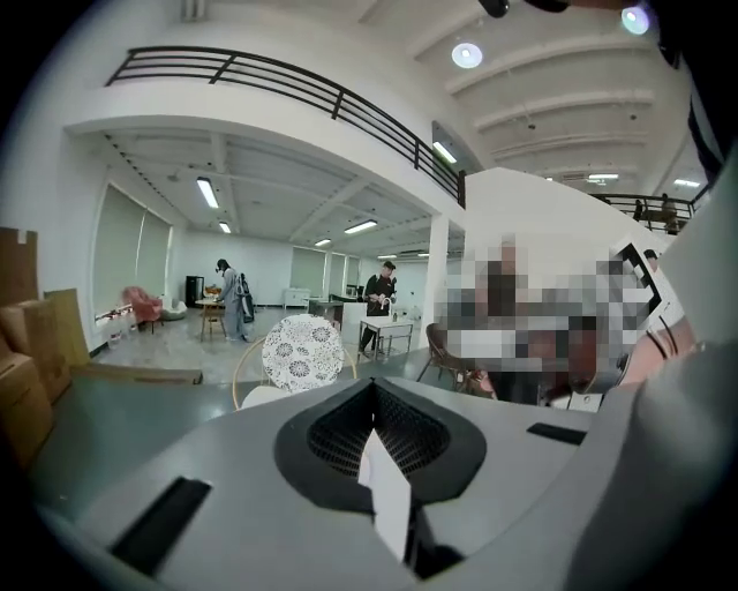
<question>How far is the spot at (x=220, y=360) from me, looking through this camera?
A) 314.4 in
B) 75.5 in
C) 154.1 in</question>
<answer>B</answer>
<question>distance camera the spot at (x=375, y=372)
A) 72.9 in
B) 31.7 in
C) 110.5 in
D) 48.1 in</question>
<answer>A</answer>
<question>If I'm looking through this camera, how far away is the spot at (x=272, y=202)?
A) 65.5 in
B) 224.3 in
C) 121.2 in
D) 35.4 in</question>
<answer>C</answer>
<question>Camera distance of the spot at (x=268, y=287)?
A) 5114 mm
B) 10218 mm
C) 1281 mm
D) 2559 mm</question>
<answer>A</answer>
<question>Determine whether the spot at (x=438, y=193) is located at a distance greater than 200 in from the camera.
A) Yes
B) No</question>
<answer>B</answer>
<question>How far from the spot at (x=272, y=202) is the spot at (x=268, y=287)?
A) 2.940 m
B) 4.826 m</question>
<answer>A</answer>
